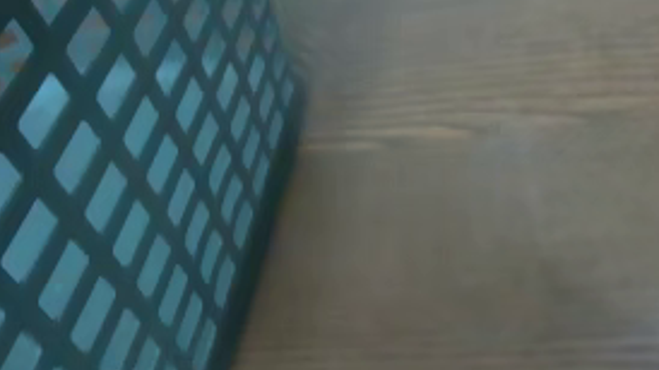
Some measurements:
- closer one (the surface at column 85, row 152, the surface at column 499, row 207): The surface at column 85, row 152
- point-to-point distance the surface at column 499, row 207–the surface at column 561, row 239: 4.6 cm
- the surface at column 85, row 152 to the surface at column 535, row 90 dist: 31.2 cm
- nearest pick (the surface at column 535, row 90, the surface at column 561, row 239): The surface at column 561, row 239
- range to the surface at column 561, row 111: 50.2 cm
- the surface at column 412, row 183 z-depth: 50.3 cm
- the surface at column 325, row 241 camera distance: 49.5 cm
